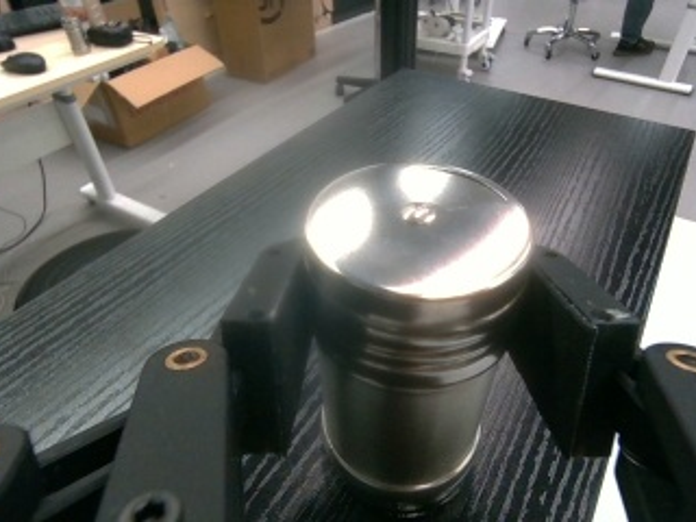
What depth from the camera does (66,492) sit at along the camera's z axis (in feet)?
0.20

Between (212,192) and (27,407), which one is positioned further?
(212,192)

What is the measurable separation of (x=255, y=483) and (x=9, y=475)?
84 mm

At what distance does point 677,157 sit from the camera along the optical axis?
25.4cm

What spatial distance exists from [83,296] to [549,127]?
260mm

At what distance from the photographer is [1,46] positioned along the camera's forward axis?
1156 millimetres

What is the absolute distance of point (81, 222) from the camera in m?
1.73

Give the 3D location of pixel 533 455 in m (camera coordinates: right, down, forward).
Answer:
(0.052, 0.054, 0.130)

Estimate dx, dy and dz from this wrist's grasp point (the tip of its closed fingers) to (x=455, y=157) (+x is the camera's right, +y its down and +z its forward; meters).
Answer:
(0.046, -0.064, 0.144)

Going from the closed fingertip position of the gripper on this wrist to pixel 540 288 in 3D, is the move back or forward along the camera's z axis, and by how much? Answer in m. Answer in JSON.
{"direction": "back", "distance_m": 0.031}

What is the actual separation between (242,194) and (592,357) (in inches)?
7.60

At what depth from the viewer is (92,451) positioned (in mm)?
68

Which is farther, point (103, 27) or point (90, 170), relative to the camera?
point (90, 170)

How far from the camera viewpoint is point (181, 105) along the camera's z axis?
7.449ft

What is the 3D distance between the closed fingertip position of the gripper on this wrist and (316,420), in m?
0.05

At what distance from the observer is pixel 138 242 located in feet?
0.68

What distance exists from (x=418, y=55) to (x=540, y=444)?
290.1cm

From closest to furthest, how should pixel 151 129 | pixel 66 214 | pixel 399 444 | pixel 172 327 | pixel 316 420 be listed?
pixel 399 444
pixel 316 420
pixel 172 327
pixel 66 214
pixel 151 129

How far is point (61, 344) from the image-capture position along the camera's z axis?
0.547ft

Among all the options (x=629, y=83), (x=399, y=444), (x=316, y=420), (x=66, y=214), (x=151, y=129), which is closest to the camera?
(x=399, y=444)

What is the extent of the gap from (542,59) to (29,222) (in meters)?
2.72

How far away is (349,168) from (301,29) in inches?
110.80

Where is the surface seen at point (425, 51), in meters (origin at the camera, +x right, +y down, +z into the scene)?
(0.452, -1.226, 2.740)

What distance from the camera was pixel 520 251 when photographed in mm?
69

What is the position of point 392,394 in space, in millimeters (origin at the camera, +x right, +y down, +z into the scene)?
(7, 21, 75)

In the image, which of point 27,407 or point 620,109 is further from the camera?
point 620,109

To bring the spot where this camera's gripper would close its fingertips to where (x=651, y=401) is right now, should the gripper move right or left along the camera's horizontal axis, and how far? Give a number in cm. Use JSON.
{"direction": "right", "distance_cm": 2.9}
